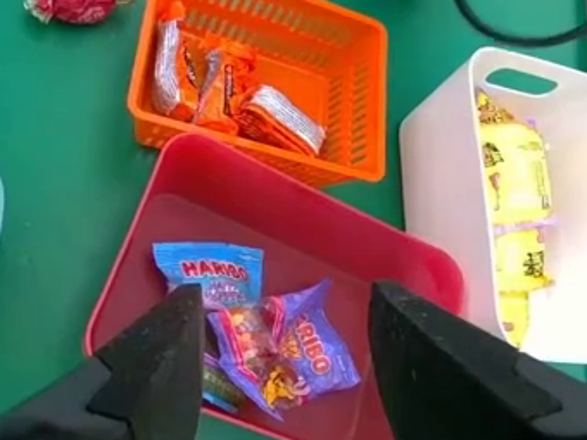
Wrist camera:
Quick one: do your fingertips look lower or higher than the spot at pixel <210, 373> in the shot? Higher
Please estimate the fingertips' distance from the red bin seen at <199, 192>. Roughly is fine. Approx. 9 inches
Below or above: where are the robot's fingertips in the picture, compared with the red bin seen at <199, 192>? Below
